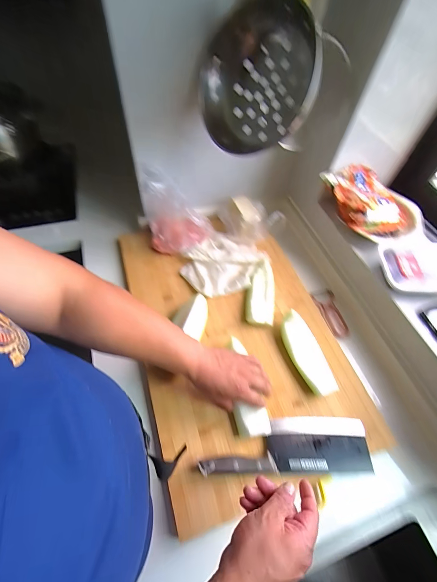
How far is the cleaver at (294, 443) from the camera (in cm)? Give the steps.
Edges: (194, 465), (372, 462)
Real size ~ 30.3 cm
Size in pixels = sqrt((372 - 194)**2 + (465 - 462)**2) = 178 px
Focal length ~ 270 px
Depth = focal length * real size / size in pixels = 270 * 30.3 / 178 = 46.0 cm
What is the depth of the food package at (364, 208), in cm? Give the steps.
Edges: (324, 172), (407, 238)
Real size ~ 25.0 cm
Size in pixels = sqrt((407 - 324)**2 + (238 - 172)**2) = 106 px
Depth = focal length * real size / size in pixels = 270 * 25.0 / 106 = 63.7 cm
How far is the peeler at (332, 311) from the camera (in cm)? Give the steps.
Edges: (320, 292), (343, 339)
Real size ~ 12.4 cm
Size in pixels = sqrt((343 - 320)**2 + (339 - 292)**2) = 52 px
Depth = focal length * real size / size in pixels = 270 * 12.4 / 52 = 64.4 cm
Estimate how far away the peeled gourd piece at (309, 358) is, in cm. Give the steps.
Edges: (285, 314), (326, 396)
Real size ~ 18.4 cm
Size in pixels = sqrt((326 - 285)**2 + (396 - 314)**2) = 92 px
Depth = focal length * real size / size in pixels = 270 * 18.4 / 92 = 54.0 cm
